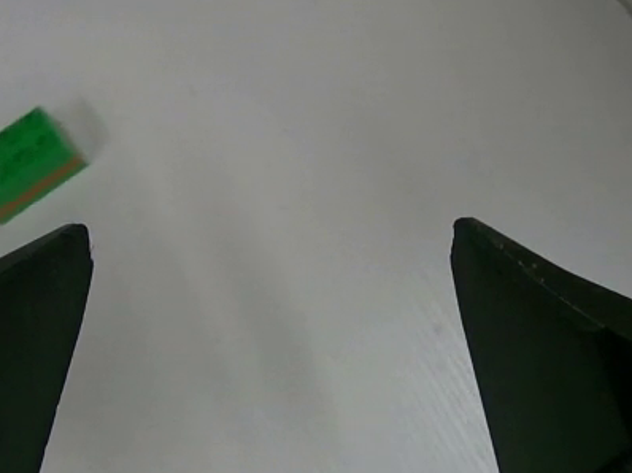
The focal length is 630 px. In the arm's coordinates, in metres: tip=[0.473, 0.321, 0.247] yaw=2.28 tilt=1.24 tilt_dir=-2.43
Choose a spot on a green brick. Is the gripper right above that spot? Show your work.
Green brick: at (26, 159)
Where the gripper would land: (291, 327)
Gap right in the image ≈ -0.146 m
Gap up in the image ≈ 0.089 m
Image right, in the arm's axes = (cos(yaw), sin(yaw)) = (cos(2.28), sin(2.28)) = (-0.651, 0.759)
Image up, in the arm's axes = (-sin(yaw), cos(yaw)) = (-0.759, -0.651)
Move = gap right * image right + gap up * image up = -0.146 * (-0.651, 0.759) + 0.089 * (-0.759, -0.651) = (0.027, -0.169) m
New position = tip + move = (0.473, 0.321) + (0.027, -0.169) = (0.500, 0.152) m
Length of the move = sqrt(0.027^2 + (-0.169)^2) = 0.171 m
Lined up (within 0.02 m)? 0.171 >= 0.02, so no
